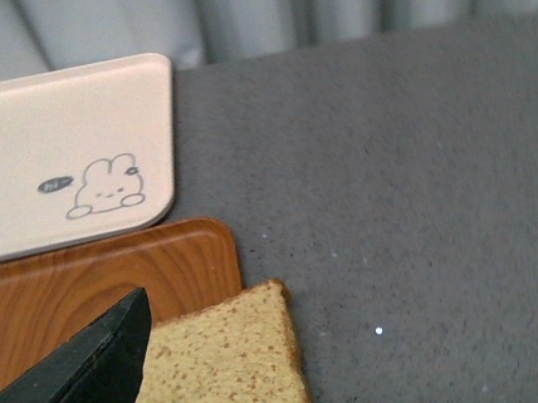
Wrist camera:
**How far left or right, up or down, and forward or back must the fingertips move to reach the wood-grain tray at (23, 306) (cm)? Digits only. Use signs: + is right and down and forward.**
[-22.3, 19.6, 20.3]

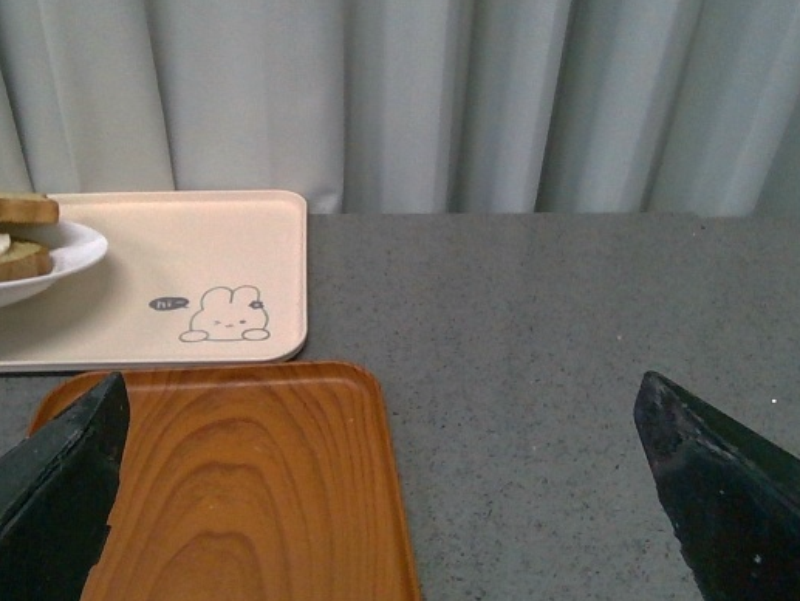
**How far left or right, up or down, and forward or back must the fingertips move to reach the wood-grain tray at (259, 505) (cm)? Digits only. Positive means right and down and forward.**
[-4.2, 22.6, 14.9]

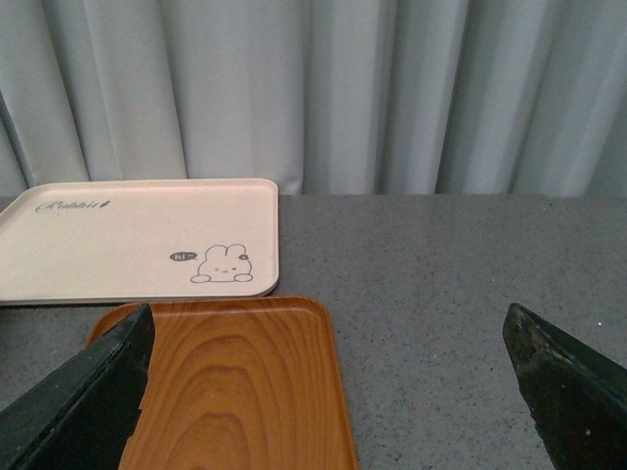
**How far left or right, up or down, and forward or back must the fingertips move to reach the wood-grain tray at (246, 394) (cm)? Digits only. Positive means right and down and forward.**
[-4.1, 22.7, 15.1]

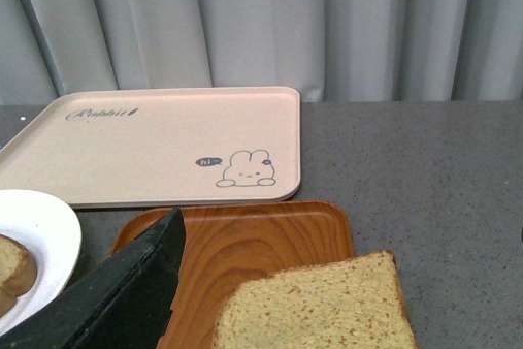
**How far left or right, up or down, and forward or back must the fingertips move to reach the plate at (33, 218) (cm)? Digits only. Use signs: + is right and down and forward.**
[-28.8, 21.5, 23.0]

